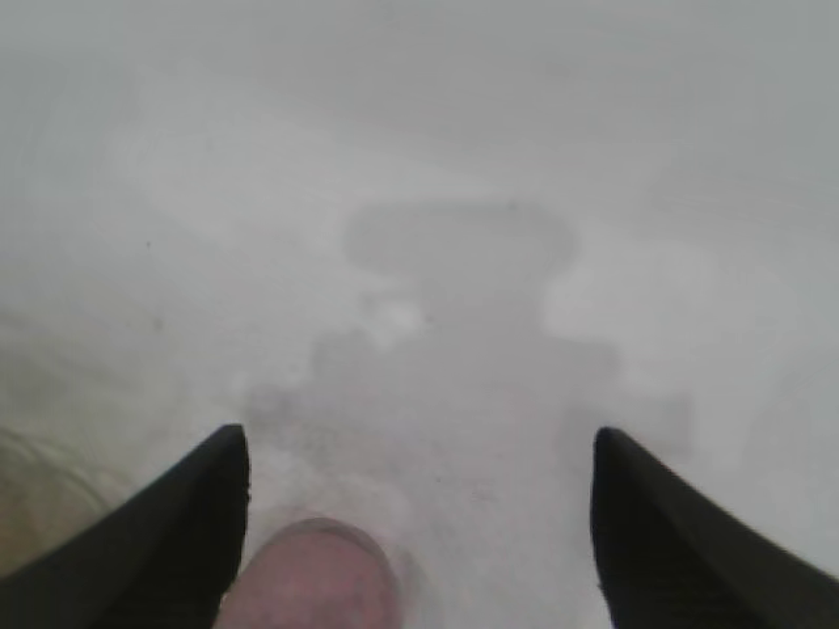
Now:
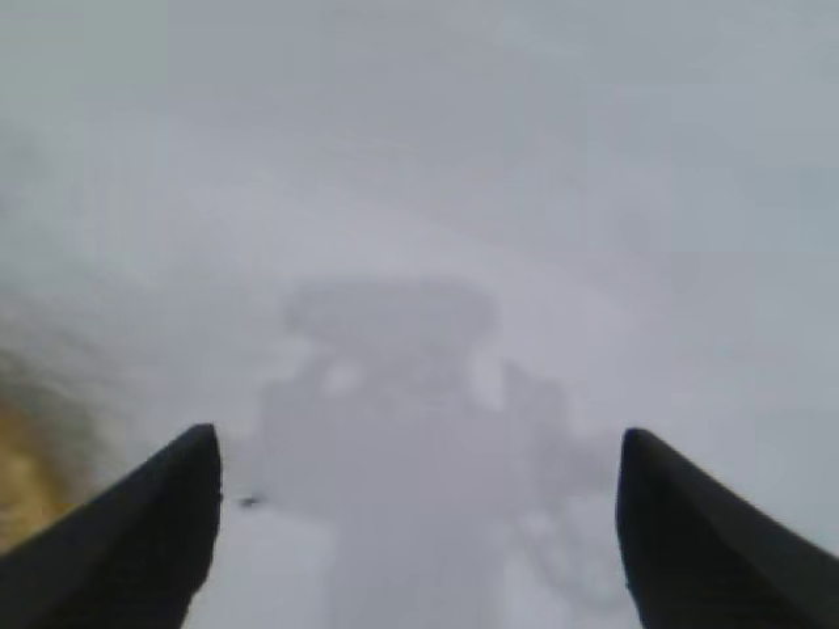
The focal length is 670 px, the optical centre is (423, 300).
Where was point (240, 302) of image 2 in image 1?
[258, 404]
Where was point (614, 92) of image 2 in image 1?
[677, 177]
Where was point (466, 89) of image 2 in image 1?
[507, 173]
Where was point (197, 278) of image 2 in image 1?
[215, 377]
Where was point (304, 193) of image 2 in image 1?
[328, 288]
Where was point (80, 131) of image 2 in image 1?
[101, 217]
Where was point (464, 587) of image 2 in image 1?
out of view
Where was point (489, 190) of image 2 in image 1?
[528, 289]
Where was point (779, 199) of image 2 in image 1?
out of view
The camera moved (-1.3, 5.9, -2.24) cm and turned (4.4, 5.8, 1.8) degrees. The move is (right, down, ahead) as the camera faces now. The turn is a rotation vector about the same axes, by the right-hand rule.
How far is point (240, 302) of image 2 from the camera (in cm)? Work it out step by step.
Same point in image 1: (258, 404)
Lens distortion: small
With the camera's turn undone = (258, 404) rotated by (-4.4, -5.8, -1.8) degrees = (185, 468)
Disparity in y = 468 - 302 = 166 px
Pixels from centre = 468 - 300 = 168 px
Depth = (focal length · move down - pixels from centre · move ahead) / disparity = (670 · 5.9 - 168 · (-2.24)) / 166 = (3953 - (-376.32)) / 166 = 4329.32 / 166 = 26.1 cm
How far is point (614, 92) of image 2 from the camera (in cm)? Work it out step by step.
Same point in image 1: (677, 177)
Lens distortion: small
With the camera's turn undone = (677, 177) rotated by (-4.4, -5.8, -1.8) degrees = (597, 226)
Disparity in y = 226 - 92 = 134 px
Pixels from centre = 226 - 300 = -74 px
Depth = (focal length · move down - pixels from centre · move ahead) / disparity = (670 · 5.9 - (-74) · (-2.24)) / 134 = (3953 - 165.76) / 134 = 3787.24 / 134 = 28.3 cm
